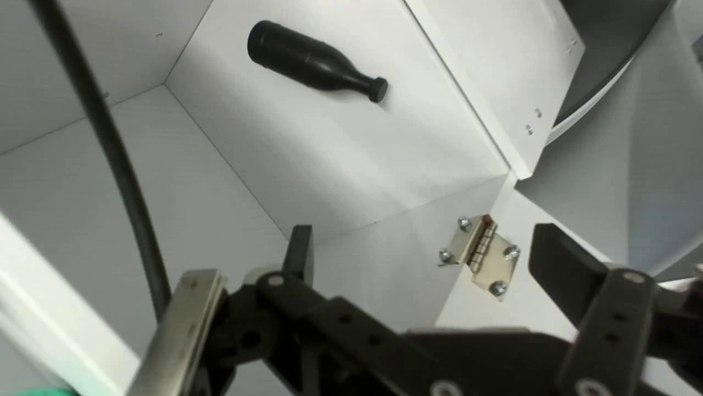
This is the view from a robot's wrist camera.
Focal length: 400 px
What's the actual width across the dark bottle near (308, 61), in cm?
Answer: 3.5 cm
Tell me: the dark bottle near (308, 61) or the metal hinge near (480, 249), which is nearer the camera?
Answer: The metal hinge
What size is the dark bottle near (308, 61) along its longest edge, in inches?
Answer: 4.4 in
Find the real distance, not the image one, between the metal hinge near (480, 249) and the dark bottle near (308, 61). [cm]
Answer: 17.9 cm
